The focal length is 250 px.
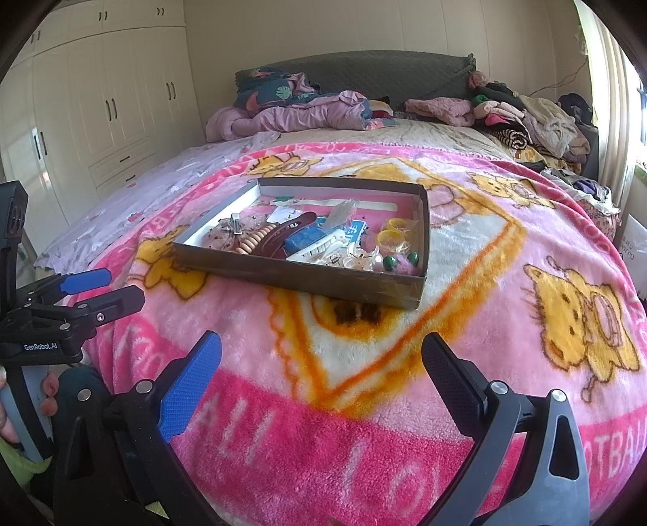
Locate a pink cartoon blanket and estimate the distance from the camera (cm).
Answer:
[485, 251], 26.0 cm

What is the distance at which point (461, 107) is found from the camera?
119.0 cm

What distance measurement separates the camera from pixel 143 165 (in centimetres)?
183.0

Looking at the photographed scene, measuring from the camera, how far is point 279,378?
185 millimetres

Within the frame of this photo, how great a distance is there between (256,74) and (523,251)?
78.27 inches

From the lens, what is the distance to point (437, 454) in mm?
118

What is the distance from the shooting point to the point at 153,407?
0.06 meters

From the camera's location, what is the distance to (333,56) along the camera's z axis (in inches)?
61.06

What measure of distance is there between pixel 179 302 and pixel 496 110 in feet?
5.85

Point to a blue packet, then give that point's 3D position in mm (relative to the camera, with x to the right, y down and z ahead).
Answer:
(307, 241), at (-15, -27, 272)

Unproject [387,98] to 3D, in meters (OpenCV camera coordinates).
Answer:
(0.528, -1.335, 1.604)

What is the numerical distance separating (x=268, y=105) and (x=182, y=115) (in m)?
1.63

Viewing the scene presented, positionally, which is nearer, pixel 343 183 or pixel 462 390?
pixel 462 390

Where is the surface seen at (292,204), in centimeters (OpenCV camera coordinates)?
(-4.8, -10.5, 41.1)

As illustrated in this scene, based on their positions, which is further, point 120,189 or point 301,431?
point 120,189

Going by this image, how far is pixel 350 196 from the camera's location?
0.40 metres

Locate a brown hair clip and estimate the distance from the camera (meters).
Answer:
(275,237), 0.291 meters

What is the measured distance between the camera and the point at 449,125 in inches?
48.14

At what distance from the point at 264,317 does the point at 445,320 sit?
0.17 meters

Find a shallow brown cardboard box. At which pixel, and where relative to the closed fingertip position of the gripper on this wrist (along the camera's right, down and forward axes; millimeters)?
(299, 279), offset (-22, -23, 107)
